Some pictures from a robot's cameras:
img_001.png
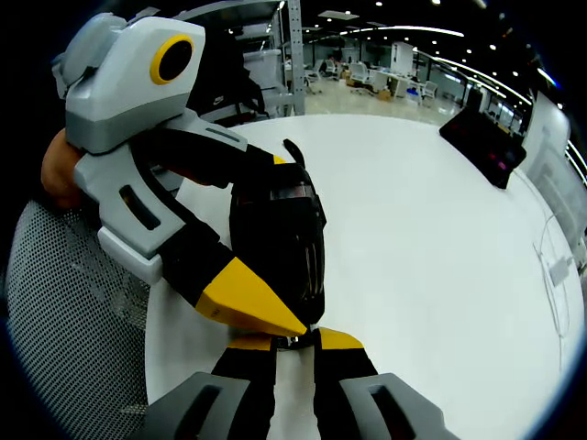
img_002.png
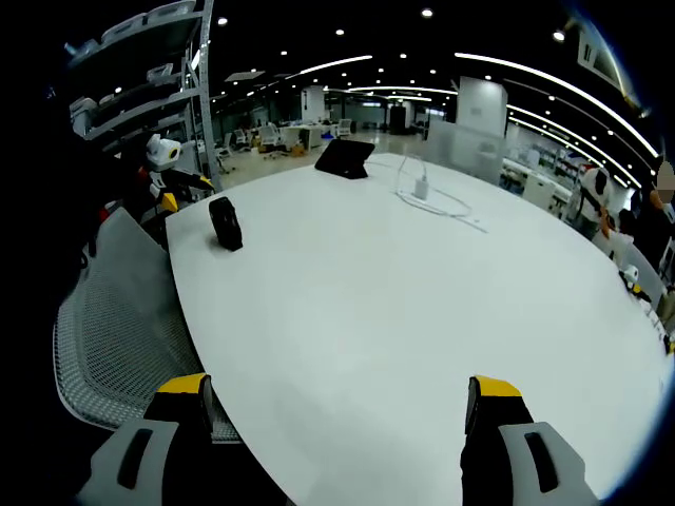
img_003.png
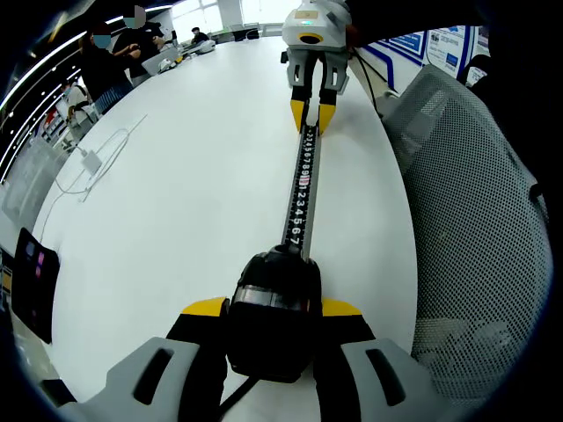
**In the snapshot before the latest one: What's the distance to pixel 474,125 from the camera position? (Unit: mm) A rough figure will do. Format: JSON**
{"answer_mm": 3271}

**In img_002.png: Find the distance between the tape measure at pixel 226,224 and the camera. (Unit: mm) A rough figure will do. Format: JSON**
{"answer_mm": 373}

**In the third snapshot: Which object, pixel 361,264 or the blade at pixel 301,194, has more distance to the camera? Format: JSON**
{"answer": "blade at pixel 301,194"}

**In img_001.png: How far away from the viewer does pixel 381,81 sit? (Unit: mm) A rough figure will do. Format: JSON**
{"answer_mm": 2640}

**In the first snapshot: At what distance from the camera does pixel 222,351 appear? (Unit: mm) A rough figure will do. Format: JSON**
{"answer_mm": 115}

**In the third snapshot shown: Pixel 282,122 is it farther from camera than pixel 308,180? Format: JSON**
{"answer": true}

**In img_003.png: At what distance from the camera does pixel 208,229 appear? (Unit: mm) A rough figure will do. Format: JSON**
{"answer_mm": 190}

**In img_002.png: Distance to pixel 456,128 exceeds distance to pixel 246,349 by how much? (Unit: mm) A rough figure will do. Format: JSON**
{"answer_mm": 710}

